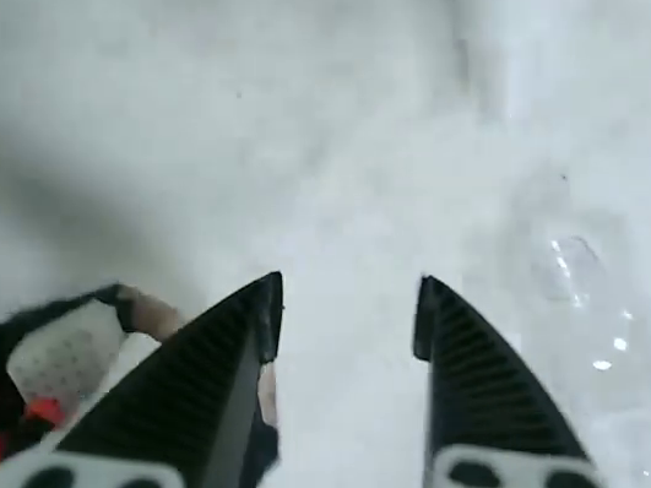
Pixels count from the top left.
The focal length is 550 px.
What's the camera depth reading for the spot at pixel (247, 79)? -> Roughly 17.9 cm.
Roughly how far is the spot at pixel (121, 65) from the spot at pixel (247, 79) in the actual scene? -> Around 4.3 cm, point to point.
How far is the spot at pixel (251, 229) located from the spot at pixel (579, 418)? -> That's roughly 15.6 cm.
